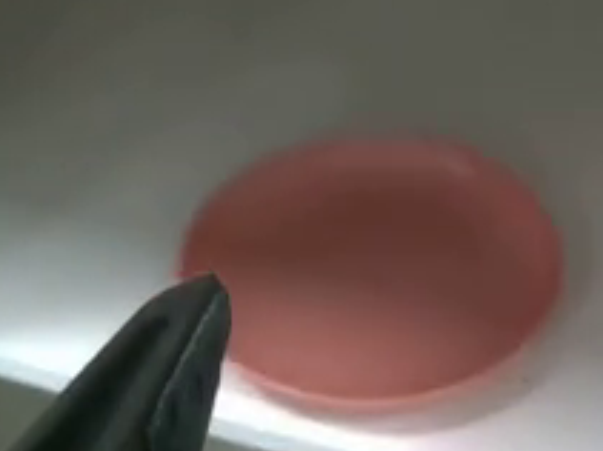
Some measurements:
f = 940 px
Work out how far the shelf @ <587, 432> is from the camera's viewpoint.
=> It's roughly 340 millimetres from the lens.
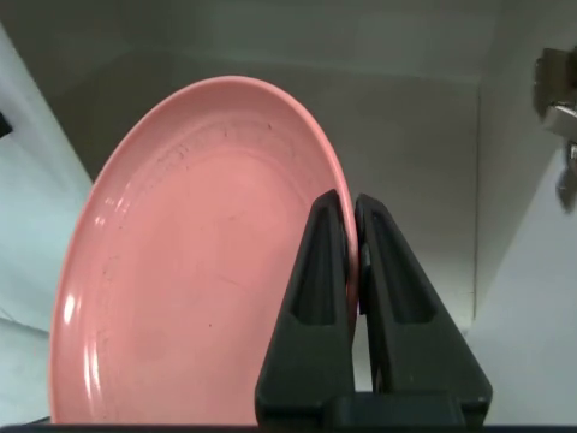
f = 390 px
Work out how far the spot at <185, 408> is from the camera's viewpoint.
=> It's roughly 158 millimetres from the lens.
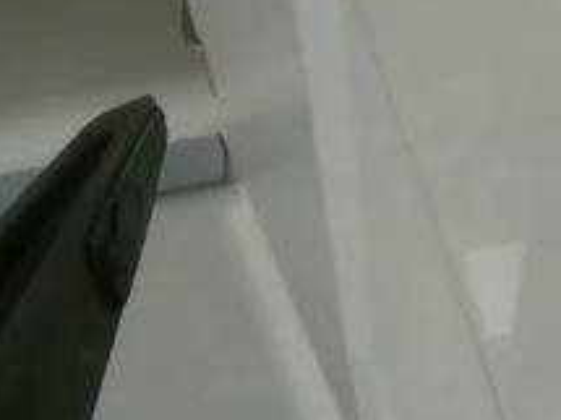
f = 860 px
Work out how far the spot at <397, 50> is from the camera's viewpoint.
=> It's roughly 1042 millimetres from the lens.
